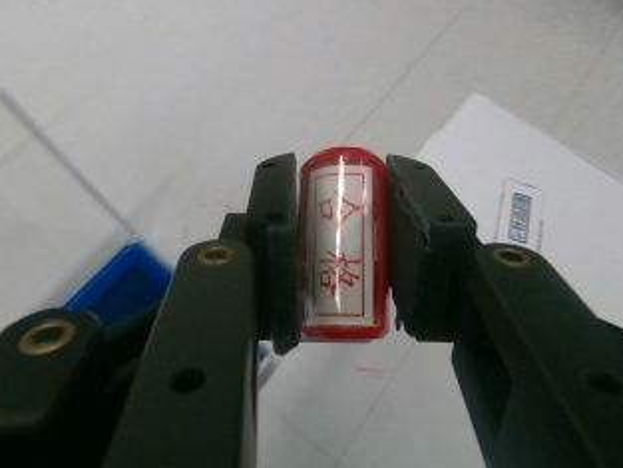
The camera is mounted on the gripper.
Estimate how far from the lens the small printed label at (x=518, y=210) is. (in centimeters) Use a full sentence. The camera is separated from the small printed label at (x=518, y=210) by 23.4 cm.
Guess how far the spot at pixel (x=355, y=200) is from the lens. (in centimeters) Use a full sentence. The image puts the spot at pixel (x=355, y=200) at a depth of 10.5 cm.
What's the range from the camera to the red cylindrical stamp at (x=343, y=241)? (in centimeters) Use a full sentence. The distance from the camera to the red cylindrical stamp at (x=343, y=241) is 10.3 cm.
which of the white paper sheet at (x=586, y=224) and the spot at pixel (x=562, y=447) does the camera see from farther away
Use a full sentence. Of the white paper sheet at (x=586, y=224) and the spot at pixel (x=562, y=447), the one with the larger depth is the white paper sheet at (x=586, y=224).
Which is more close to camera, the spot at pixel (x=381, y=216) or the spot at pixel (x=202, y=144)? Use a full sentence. Between the spot at pixel (x=381, y=216) and the spot at pixel (x=202, y=144), the one more in the foreground is the spot at pixel (x=381, y=216).
